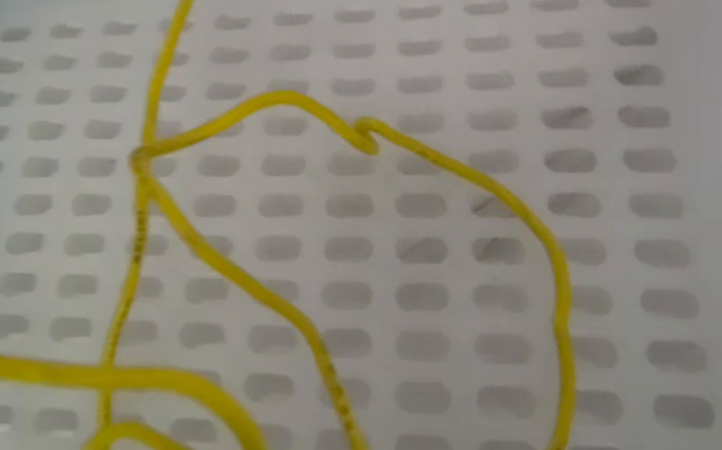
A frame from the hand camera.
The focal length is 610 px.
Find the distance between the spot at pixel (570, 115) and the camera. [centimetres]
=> 14 centimetres.
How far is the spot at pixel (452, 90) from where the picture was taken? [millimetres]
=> 139 millimetres.
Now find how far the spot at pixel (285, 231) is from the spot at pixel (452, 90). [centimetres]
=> 5 centimetres.
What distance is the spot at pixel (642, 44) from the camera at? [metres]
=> 0.14 metres.
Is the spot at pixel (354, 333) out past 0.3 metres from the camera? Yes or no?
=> No.
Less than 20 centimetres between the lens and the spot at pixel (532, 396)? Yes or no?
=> Yes.
